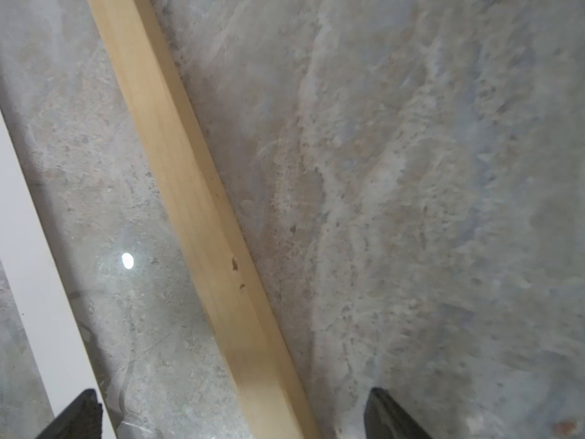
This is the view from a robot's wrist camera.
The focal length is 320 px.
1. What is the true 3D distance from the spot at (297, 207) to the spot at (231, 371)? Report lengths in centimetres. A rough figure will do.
6
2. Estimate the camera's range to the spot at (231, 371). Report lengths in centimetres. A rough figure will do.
11
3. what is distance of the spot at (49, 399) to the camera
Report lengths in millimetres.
131
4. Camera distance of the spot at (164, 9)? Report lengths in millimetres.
112
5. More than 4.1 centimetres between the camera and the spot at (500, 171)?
yep
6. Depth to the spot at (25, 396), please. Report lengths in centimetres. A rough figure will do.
13
